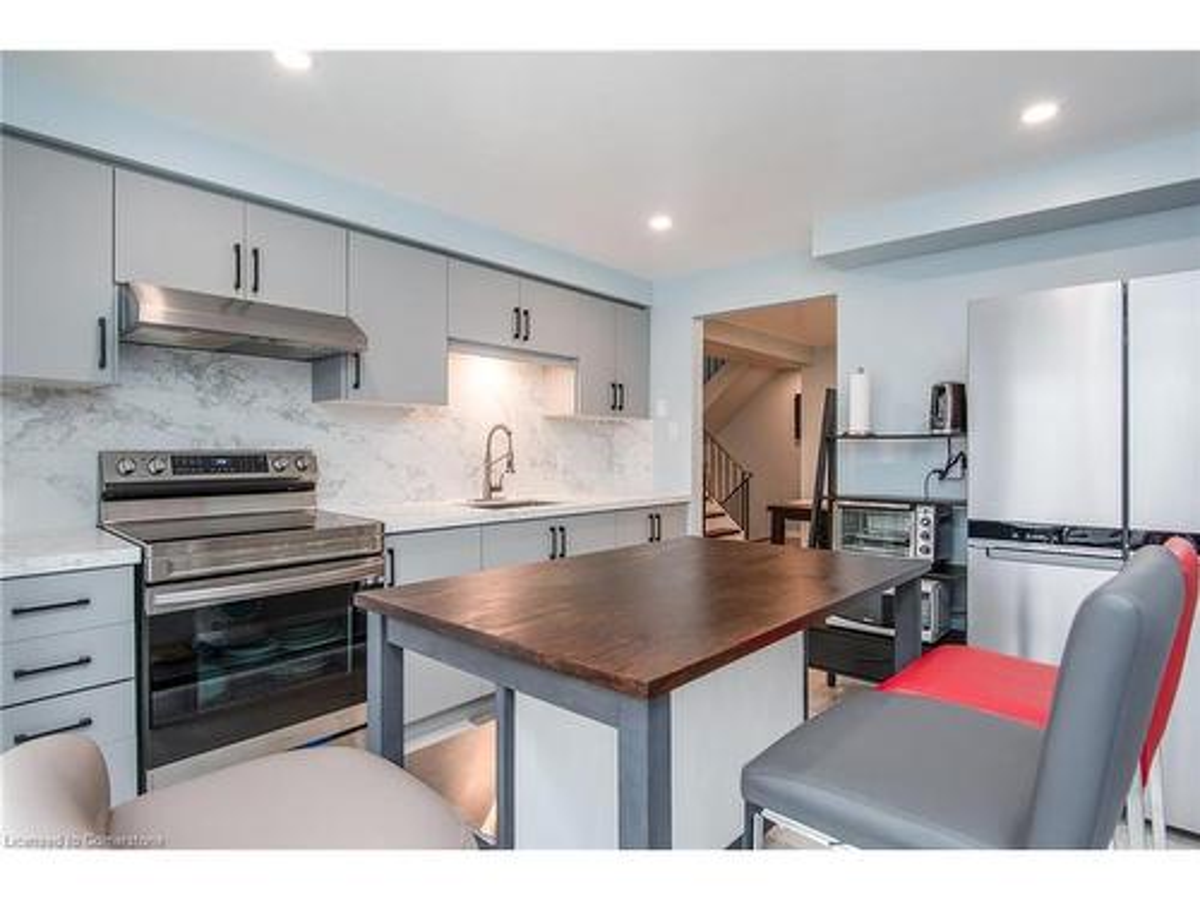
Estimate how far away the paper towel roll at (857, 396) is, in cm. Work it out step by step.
Edges: (859, 366), (858, 434)
Real size ≈ 34.1 cm
Apparent size = √((859 - 858)² + (434 - 366)²) = 68 px
Focal length ≈ 640 px
Depth = focal length · real size / apparent size = 640 · 34.1 / 68 = 320.9 cm
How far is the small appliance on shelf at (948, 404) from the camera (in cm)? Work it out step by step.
Edges: (948, 380), (948, 434)
Real size ≈ 24.0 cm
Apparent size = 434 - 380 = 54 px
Depth = focal length · real size / apparent size = 640 · 24.0 / 54 = 284.4 cm
